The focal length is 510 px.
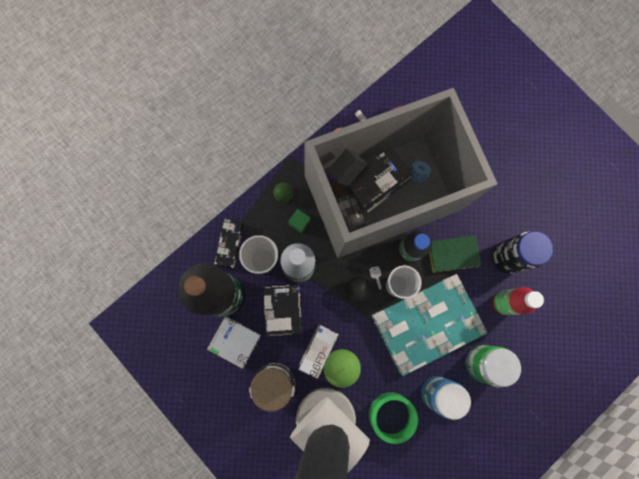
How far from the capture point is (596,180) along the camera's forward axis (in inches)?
46.16

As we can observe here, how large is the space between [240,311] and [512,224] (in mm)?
634

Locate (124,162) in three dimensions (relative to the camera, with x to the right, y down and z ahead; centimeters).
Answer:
(-80.4, -31.9, 210.9)

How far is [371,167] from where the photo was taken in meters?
1.030

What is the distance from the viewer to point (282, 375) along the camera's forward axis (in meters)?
0.980

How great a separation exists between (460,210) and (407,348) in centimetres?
33.1

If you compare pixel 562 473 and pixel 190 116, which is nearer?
pixel 562 473

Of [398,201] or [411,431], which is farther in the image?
[398,201]

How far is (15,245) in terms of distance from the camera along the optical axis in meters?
2.042

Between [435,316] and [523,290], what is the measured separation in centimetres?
18.4

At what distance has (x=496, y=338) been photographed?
110.8 cm

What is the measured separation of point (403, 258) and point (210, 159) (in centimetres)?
124.8

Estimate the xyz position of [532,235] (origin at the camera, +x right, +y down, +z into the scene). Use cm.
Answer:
(41.6, -0.8, 99.7)

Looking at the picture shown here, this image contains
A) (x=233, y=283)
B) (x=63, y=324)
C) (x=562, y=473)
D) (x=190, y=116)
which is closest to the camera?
(x=233, y=283)

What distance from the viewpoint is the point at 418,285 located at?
102.9cm

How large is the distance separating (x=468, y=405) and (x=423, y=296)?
0.236 metres

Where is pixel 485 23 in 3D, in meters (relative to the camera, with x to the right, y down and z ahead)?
(0.399, -0.520, 1.229)

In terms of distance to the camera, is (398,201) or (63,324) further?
(63,324)

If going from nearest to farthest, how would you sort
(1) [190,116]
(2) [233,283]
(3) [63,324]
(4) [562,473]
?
(2) [233,283], (4) [562,473], (3) [63,324], (1) [190,116]

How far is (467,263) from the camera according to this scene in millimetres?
1106

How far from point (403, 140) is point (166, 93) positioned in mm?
1383

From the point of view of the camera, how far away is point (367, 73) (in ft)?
7.216

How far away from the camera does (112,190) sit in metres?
2.088
